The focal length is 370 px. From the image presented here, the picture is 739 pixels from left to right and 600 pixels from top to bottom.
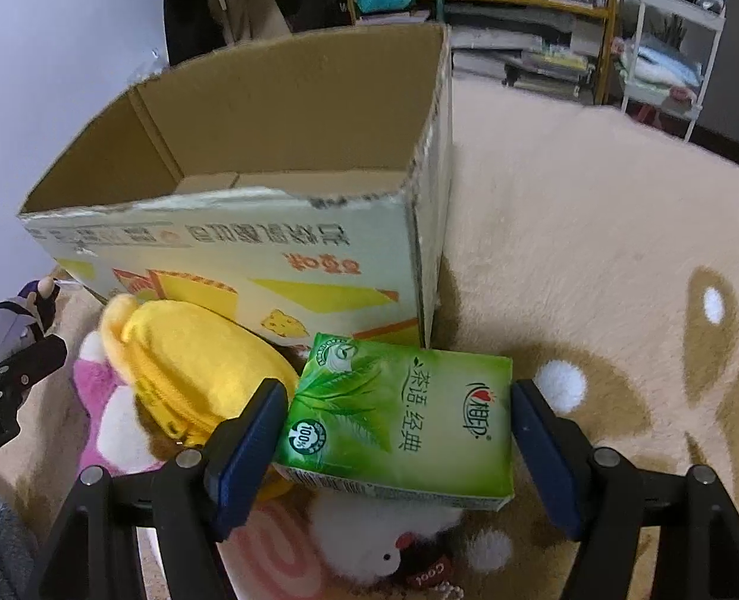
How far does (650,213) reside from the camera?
0.205 meters

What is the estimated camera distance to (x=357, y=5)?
2.419 ft

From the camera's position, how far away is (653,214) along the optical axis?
0.204 metres

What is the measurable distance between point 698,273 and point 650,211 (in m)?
0.061

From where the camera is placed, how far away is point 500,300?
0.193 meters

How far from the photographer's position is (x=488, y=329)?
0.185m

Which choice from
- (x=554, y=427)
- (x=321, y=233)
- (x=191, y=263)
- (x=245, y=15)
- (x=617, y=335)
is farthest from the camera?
(x=245, y=15)

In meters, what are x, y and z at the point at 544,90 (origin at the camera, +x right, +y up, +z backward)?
(0.464, 0.570, -0.794)

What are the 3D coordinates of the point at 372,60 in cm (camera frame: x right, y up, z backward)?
(-0.1, 13.7, -17.9)

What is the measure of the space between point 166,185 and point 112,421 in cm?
21.9

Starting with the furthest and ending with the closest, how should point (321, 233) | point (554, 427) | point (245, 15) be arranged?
point (245, 15) > point (321, 233) > point (554, 427)

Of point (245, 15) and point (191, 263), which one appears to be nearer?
point (191, 263)

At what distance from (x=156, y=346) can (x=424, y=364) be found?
0.101 m

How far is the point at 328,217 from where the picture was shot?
96mm

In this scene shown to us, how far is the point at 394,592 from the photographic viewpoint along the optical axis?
4.46 inches

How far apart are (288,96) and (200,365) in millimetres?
178

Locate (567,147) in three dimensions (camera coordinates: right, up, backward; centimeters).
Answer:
(16.5, 12.9, -25.7)

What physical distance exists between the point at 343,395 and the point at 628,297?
0.174m

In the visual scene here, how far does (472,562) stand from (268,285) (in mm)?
146

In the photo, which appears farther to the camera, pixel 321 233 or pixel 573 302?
pixel 573 302

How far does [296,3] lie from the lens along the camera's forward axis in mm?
782

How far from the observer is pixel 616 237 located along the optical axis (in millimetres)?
200

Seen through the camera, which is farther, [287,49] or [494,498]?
[287,49]
